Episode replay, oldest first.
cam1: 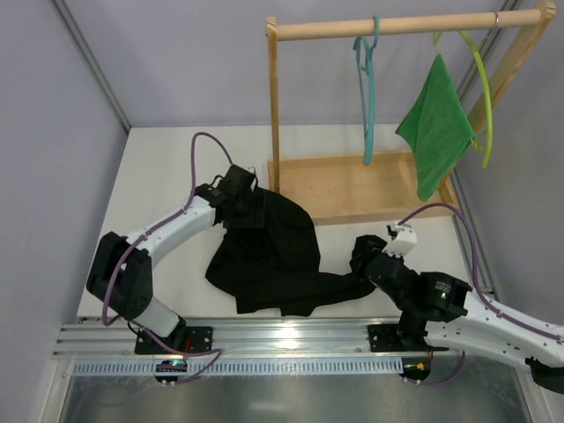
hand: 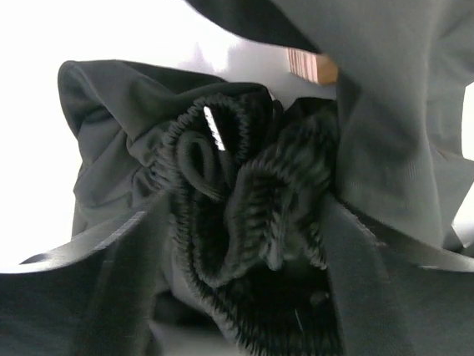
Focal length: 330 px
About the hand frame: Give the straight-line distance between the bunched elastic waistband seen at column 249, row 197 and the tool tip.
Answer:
The gap is 2.3 cm.
